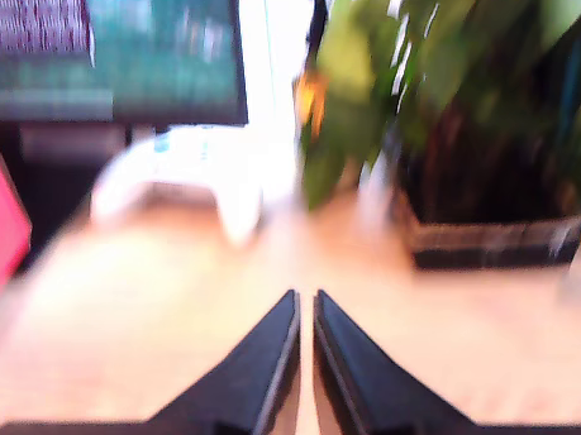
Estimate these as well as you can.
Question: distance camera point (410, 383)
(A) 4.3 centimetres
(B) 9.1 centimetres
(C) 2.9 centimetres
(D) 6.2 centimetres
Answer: (B) 9.1 centimetres

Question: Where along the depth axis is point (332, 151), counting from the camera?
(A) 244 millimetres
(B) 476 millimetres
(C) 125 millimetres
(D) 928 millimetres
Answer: (B) 476 millimetres

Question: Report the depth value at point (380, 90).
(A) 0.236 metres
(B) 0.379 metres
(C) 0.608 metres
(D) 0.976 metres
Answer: (B) 0.379 metres

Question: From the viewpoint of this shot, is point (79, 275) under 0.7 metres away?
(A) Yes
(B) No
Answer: (A) Yes

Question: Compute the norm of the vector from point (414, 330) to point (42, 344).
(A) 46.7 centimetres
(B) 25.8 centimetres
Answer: (B) 25.8 centimetres

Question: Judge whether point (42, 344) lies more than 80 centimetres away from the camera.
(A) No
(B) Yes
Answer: (A) No

